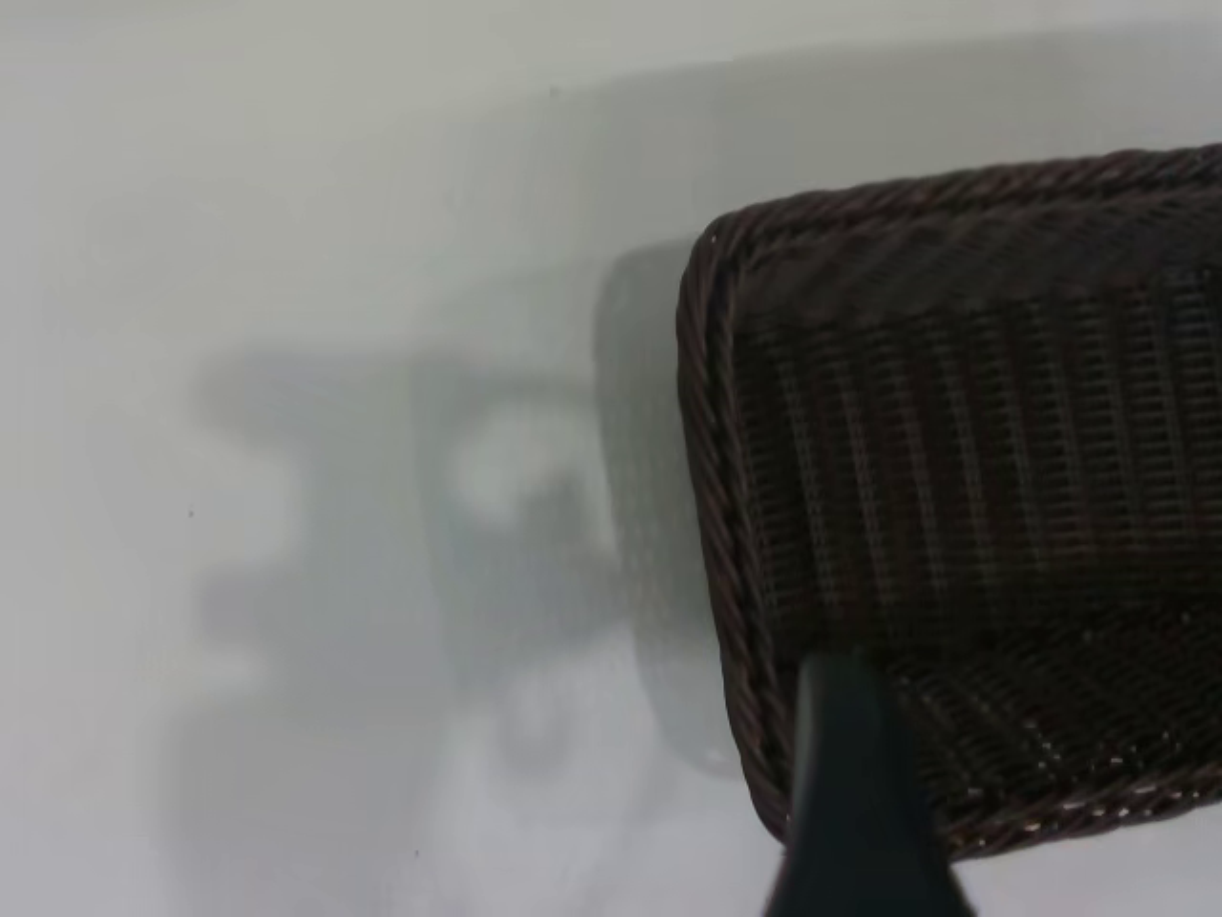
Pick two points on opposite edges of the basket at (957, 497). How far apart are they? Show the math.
Actual size ≈ 19.9 cm
Edges: (939, 177), (1016, 848)
Size in the image = √((1016 − 939)² + (848 − 177)²) = 675 px
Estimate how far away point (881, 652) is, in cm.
43.1
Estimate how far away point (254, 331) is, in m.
0.414
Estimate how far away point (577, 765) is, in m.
0.430
